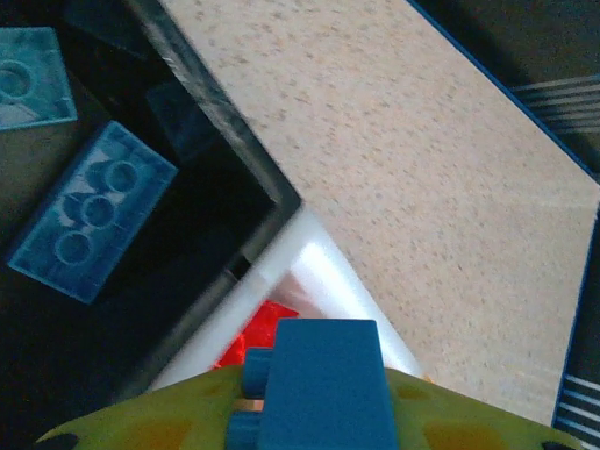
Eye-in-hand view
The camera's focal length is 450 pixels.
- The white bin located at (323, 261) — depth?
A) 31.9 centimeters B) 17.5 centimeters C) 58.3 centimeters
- B
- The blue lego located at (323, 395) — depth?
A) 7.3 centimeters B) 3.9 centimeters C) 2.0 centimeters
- A
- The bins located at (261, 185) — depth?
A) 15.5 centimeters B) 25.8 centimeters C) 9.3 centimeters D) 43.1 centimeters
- A
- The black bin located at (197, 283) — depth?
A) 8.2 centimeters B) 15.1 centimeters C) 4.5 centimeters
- B
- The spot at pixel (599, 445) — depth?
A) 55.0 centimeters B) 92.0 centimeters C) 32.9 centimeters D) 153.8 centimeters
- A
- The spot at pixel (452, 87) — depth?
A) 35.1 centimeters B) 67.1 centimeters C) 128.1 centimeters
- A
